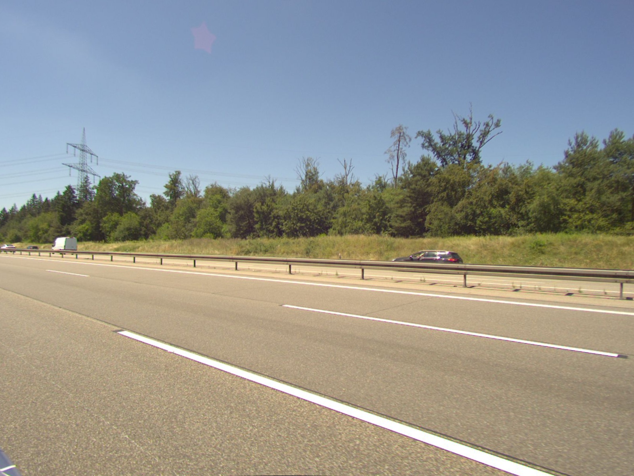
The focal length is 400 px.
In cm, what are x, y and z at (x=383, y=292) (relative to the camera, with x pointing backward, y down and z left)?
(-1147, 150, -188)

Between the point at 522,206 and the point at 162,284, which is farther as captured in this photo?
the point at 522,206

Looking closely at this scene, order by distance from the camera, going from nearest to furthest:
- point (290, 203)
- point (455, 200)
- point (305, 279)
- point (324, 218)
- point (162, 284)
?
point (162, 284), point (305, 279), point (455, 200), point (290, 203), point (324, 218)

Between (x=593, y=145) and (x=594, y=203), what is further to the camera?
(x=593, y=145)

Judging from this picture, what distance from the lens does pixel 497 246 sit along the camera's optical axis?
3505 centimetres

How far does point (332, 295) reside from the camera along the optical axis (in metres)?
10.6

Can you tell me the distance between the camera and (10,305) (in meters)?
8.74

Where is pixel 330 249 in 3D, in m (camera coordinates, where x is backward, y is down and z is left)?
(-44.53, 1.25, -1.45)

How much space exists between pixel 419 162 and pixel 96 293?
168ft

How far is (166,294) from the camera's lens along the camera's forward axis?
35.3 feet

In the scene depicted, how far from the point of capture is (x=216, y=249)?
57.7 m

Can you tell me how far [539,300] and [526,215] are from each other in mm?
41549

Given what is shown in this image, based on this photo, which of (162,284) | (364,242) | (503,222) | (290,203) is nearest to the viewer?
(162,284)

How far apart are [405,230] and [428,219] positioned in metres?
4.38

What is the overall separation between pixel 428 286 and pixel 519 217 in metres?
40.7

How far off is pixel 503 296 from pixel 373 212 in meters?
49.9

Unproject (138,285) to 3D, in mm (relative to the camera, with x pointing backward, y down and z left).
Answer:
(-12787, 1552, 5952)

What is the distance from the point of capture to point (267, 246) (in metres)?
51.5

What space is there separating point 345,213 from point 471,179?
72.8ft

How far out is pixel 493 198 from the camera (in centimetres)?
4632

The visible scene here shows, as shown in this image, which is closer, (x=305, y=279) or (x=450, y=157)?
(x=305, y=279)

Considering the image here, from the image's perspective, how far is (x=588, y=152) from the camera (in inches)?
1833

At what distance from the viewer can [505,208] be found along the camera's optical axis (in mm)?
46237
